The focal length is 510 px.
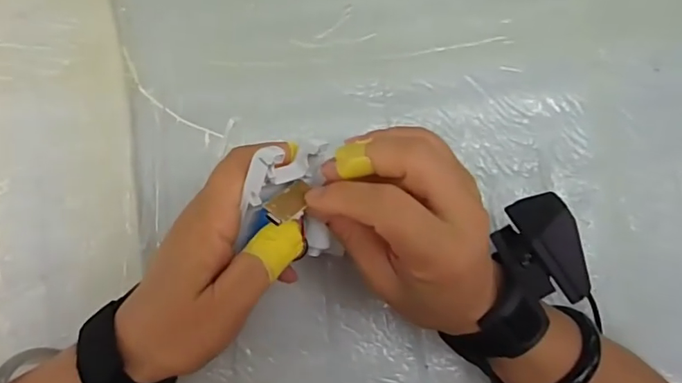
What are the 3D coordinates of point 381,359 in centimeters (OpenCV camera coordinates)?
(2.7, 11.6, 35.3)

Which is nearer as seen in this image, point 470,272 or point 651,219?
point 470,272

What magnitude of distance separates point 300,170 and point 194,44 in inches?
6.63

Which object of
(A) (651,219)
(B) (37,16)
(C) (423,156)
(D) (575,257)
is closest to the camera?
(C) (423,156)

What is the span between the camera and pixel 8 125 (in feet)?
1.089

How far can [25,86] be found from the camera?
33.5cm

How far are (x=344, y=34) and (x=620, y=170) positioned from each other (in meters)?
0.219

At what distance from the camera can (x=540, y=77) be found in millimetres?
379

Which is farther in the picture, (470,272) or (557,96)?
(557,96)

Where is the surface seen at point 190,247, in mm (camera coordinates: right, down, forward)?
(-72, 27, 235)

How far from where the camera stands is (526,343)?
28.4 cm

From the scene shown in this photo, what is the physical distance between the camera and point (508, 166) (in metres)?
0.378

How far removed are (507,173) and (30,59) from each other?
347mm

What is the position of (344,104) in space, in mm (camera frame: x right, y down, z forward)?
(1, -63, 372)

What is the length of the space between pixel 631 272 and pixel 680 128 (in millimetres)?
109

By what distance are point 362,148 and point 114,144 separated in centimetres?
20.0

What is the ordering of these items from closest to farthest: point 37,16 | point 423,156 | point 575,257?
1. point 423,156
2. point 575,257
3. point 37,16

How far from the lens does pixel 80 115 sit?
341 mm

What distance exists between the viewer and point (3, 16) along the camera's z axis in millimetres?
338

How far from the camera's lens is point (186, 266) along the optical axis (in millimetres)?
232

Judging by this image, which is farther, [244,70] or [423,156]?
[244,70]

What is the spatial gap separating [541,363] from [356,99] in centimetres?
20.7

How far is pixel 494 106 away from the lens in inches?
14.93
